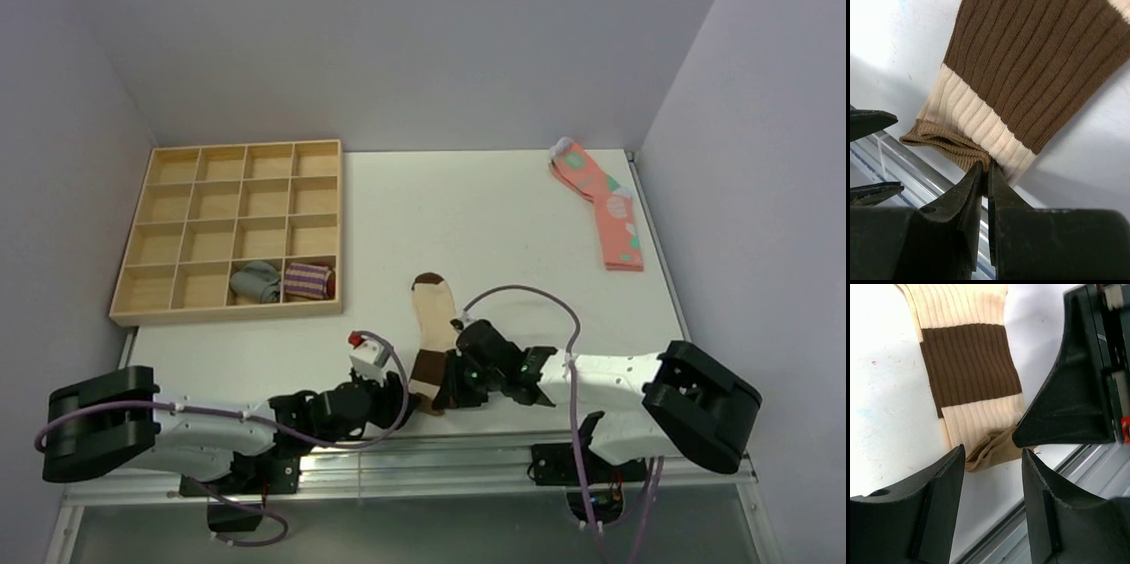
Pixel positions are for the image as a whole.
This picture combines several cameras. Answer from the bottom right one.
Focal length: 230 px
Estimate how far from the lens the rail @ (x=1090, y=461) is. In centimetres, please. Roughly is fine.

25 cm from the camera.

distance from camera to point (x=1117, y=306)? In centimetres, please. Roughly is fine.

It's about 11 cm away.

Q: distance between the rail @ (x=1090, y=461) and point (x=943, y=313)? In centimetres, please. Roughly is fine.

I get 21 cm.

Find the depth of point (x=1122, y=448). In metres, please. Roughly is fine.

Point (x=1122, y=448) sits about 0.27 m away.

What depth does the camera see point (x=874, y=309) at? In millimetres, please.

It's roughly 178 mm from the lens.

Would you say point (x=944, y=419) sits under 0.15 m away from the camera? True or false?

False.

